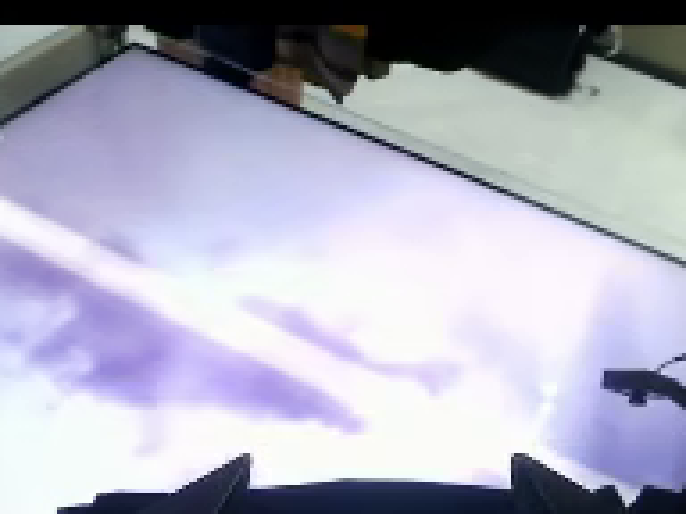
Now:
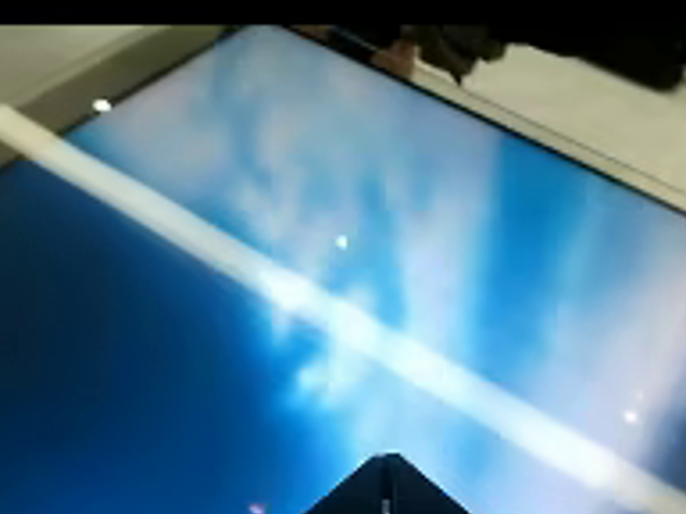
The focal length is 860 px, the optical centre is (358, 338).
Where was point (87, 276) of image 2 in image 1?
out of view
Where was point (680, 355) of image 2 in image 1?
[572, 362]
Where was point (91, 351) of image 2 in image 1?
out of view
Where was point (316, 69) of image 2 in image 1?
[194, 93]
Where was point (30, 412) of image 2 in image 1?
out of view
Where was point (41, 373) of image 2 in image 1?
out of view
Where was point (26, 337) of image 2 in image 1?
out of view
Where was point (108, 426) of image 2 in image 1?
out of view
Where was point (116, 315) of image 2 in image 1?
out of view
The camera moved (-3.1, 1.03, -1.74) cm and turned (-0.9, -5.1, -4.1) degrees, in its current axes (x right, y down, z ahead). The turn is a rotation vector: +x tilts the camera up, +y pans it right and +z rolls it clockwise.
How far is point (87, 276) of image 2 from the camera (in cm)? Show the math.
Match in image 1: out of view, so can't triangulate
Estimated depth ≈ 79.0 cm
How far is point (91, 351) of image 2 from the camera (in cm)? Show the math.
Match in image 1: out of view, so can't triangulate
Estimated depth ≈ 73.3 cm
